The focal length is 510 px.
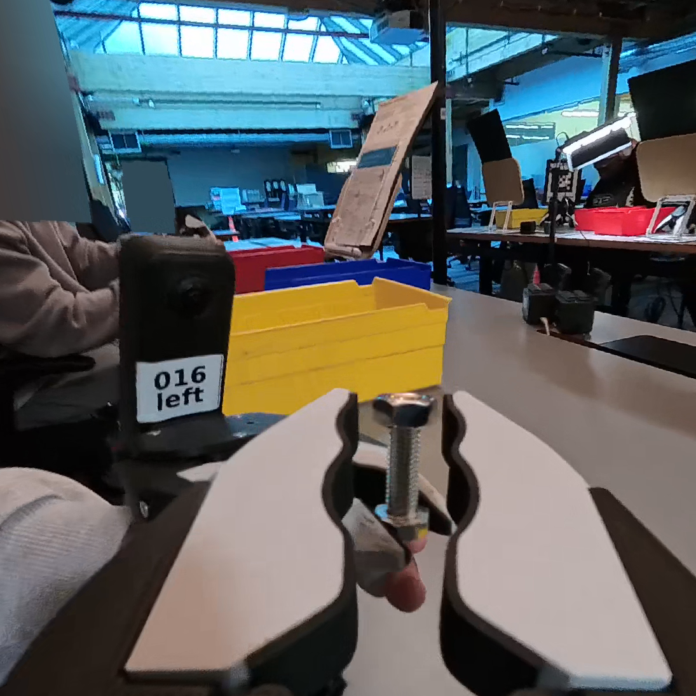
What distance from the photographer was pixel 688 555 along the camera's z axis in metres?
0.278

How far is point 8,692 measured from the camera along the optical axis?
0.060m

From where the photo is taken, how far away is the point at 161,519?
0.086 m

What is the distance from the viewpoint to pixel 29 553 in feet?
0.799

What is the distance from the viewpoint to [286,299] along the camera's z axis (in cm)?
72.3

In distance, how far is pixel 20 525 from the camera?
248mm

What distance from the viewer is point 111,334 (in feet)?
3.259
